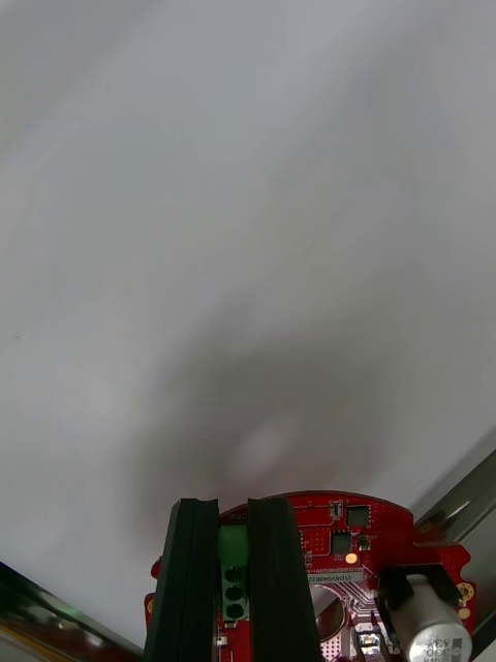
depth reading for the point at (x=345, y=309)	130 millimetres
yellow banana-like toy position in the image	not found
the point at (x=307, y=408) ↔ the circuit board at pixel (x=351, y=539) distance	40 millimetres
